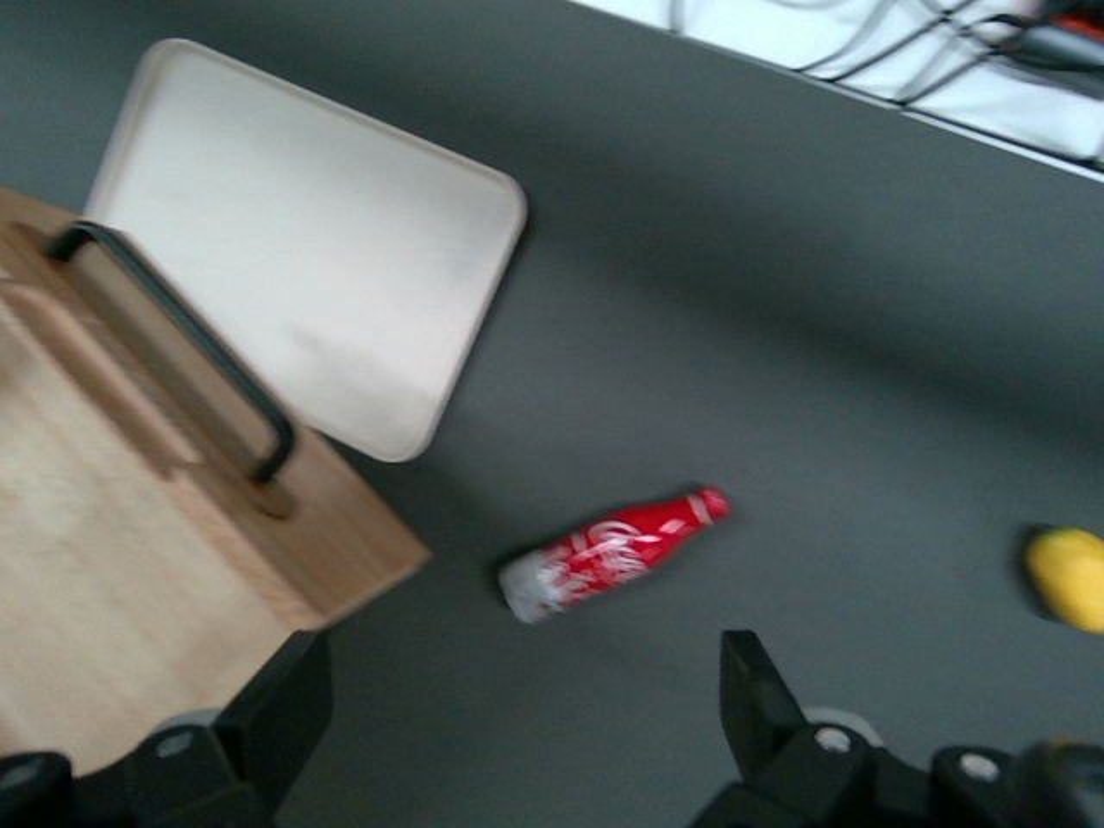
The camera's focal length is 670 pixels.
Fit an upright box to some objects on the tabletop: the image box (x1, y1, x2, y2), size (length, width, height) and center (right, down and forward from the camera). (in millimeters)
1. red coca-cola bottle: [500, 486, 730, 623]; [192, 52, 45]; [51, 109, 551] mm

